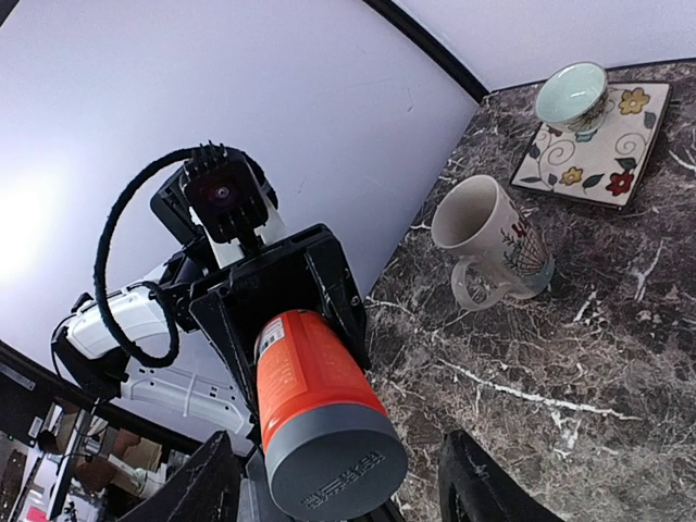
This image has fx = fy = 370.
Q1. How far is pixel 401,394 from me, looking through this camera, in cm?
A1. Its depth is about 49.8 centimetres.

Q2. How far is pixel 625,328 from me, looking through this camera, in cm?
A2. Its depth is about 28.0 centimetres.

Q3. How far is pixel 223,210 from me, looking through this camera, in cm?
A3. Its depth is about 18.8 centimetres.

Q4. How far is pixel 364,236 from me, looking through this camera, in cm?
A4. Its depth is about 74.0 centimetres.

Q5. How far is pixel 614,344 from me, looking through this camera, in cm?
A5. Its depth is about 28.2 centimetres.

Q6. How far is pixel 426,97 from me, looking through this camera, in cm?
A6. Its depth is about 73.4 centimetres.

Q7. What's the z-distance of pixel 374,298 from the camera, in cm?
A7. That's 68.6 centimetres.

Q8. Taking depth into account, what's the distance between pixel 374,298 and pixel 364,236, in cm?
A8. 13.1 centimetres

